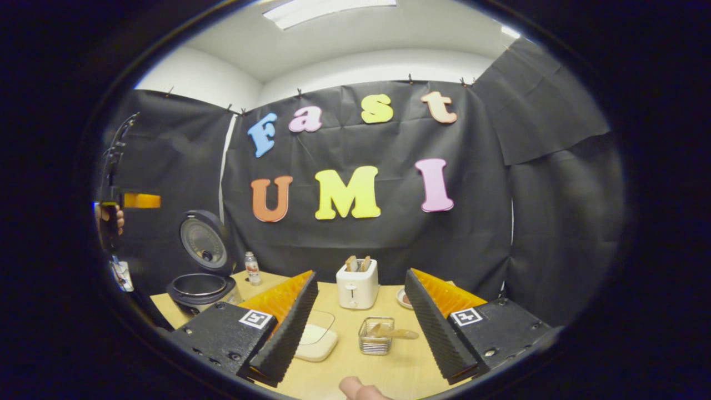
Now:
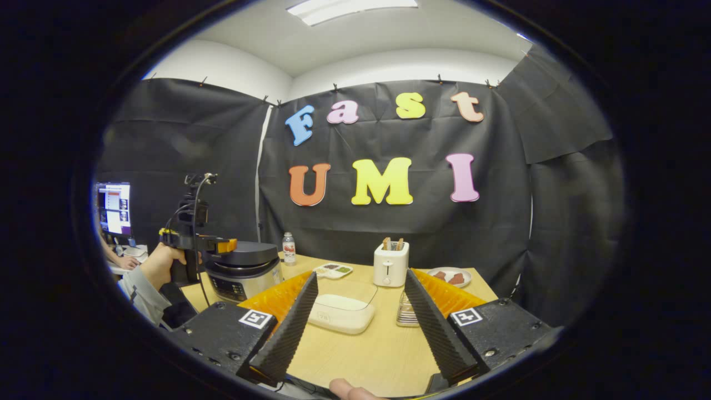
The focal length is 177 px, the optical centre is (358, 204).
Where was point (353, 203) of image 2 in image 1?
[317, 217]
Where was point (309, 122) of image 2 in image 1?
[271, 131]
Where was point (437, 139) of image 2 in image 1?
[406, 144]
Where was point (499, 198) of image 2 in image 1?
[475, 204]
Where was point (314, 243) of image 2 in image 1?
[280, 260]
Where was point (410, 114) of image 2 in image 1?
[377, 118]
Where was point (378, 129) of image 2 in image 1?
[342, 136]
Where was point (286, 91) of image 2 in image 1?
[254, 98]
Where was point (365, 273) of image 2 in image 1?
[329, 295]
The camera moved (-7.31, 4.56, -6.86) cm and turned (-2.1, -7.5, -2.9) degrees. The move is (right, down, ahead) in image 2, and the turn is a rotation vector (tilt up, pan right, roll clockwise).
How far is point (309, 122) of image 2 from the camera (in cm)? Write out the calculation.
Same point in image 1: (271, 131)
Lens distortion: too large to triangulate
Depth by eye ~ 116.4 cm
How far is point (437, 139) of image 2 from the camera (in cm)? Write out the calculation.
Same point in image 1: (406, 144)
Lens distortion: too large to triangulate
Depth by eye ~ 92.4 cm
